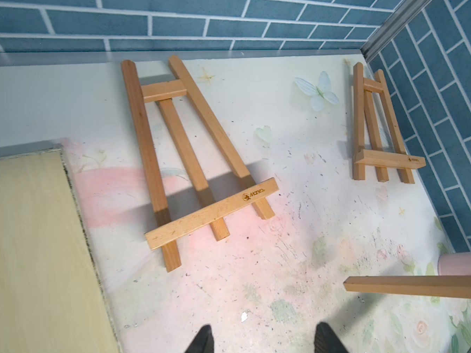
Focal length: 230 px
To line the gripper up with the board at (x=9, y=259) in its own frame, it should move 26.4cm left and 7.8cm down.
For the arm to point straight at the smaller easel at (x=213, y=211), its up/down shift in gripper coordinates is 7.4cm down.
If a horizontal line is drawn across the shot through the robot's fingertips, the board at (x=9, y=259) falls above it.
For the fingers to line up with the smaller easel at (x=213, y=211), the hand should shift 6.8cm left.
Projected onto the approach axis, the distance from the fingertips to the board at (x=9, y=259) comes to 12.6cm.
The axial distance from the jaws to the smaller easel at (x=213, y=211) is 20.7cm.
